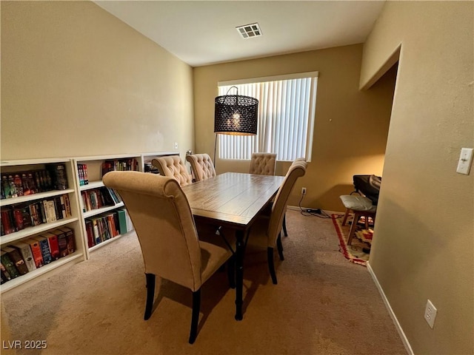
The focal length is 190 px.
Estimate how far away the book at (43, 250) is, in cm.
173.9
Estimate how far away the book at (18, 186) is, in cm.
156.9
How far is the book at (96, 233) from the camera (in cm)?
214.1
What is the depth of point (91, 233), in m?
2.088
